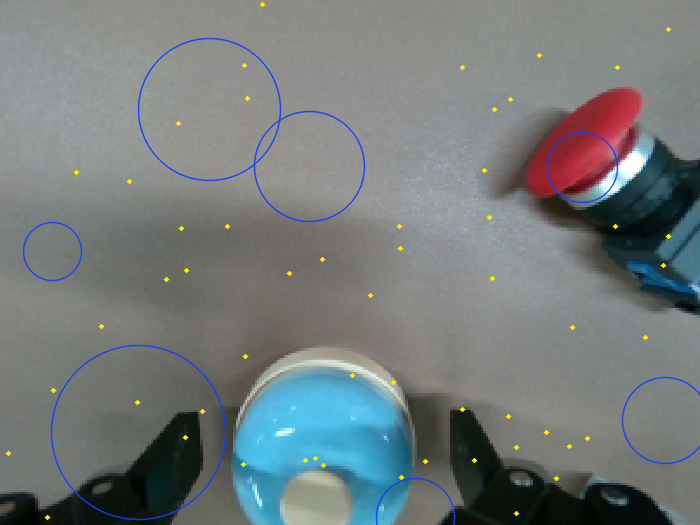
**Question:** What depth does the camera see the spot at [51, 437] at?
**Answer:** 158 millimeters.

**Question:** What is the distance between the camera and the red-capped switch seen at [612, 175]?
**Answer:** 119 millimeters.

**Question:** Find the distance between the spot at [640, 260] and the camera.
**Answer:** 132 millimeters.

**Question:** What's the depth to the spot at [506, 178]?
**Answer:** 148 millimeters.

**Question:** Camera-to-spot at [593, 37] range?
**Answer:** 144 millimeters.

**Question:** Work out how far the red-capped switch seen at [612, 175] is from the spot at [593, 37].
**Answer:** 59 millimeters.

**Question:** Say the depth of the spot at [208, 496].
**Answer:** 160 millimeters.

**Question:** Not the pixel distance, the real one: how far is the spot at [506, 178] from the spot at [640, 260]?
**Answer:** 49 millimeters.

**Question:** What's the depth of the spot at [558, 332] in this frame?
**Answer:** 154 millimeters.

